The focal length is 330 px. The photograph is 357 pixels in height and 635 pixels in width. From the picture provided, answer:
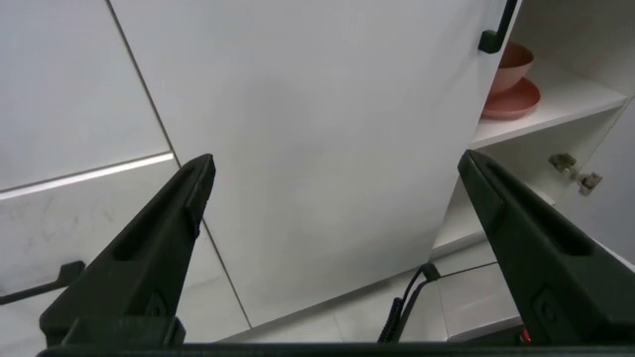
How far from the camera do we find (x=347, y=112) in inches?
13.95

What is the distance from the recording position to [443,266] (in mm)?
802

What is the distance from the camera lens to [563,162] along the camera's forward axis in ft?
2.410

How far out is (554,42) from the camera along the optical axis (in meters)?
0.687

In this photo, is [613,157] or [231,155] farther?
[613,157]

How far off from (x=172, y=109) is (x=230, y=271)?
10.13 inches

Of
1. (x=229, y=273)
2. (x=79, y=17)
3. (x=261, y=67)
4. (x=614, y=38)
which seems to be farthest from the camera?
(x=614, y=38)

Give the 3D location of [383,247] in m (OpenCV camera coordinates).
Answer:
(0.116, 0.110, 0.582)

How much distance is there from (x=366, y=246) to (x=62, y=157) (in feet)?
1.408

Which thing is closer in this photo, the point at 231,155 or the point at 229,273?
the point at 231,155

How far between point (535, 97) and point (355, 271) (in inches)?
17.34

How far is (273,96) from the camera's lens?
12.20 inches

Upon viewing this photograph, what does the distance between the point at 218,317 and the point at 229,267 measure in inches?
5.27

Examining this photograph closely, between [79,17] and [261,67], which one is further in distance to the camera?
[261,67]

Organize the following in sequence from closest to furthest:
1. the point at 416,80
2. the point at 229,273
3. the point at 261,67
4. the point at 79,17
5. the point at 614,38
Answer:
1. the point at 79,17
2. the point at 261,67
3. the point at 416,80
4. the point at 229,273
5. the point at 614,38

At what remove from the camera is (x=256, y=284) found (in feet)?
1.662

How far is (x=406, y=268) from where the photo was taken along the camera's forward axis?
2.222 feet

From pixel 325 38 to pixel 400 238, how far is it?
39.4cm

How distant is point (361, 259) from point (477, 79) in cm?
33.8

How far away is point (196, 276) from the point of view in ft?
1.441

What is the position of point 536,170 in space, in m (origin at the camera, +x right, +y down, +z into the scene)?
(0.535, -0.039, 0.802)

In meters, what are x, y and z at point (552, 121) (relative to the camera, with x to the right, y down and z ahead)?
(0.399, -0.110, 0.557)

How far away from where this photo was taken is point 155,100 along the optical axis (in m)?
0.274
